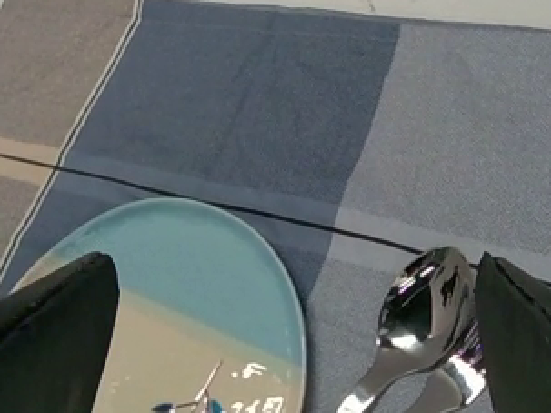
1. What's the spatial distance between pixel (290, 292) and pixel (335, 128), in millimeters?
104 millimeters
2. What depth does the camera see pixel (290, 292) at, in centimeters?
37.0 centimeters
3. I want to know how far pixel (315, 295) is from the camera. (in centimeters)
37.2 centimeters
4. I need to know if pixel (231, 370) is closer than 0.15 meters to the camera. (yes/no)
no
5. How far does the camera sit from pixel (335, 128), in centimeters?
41.4 centimeters
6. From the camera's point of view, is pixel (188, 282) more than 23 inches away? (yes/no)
no
